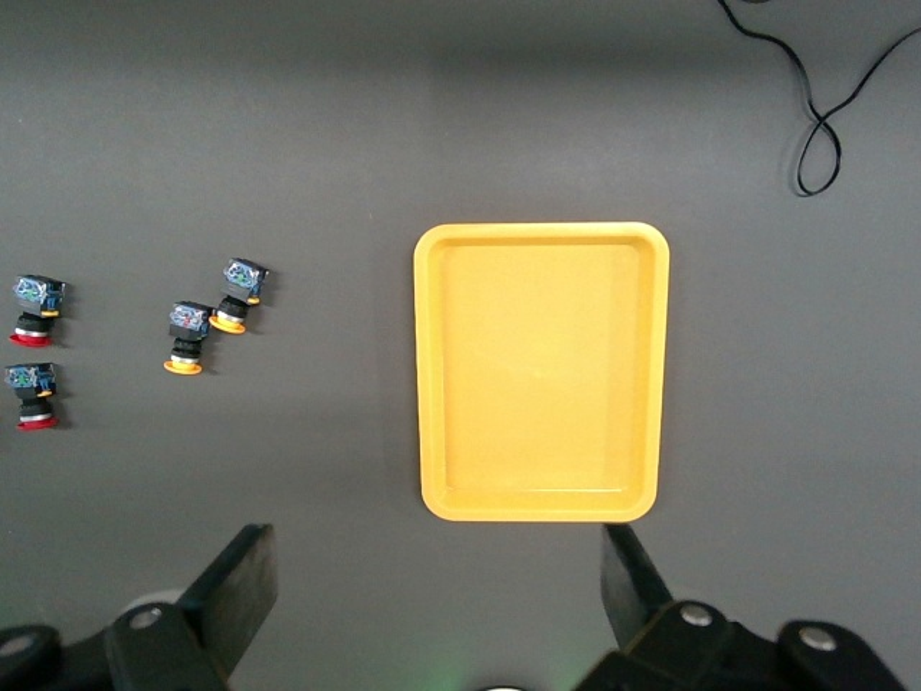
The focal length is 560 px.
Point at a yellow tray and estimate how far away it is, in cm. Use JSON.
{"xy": [541, 315], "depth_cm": 61.6}
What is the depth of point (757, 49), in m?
0.55
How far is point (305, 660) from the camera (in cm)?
72.0
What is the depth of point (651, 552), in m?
0.66
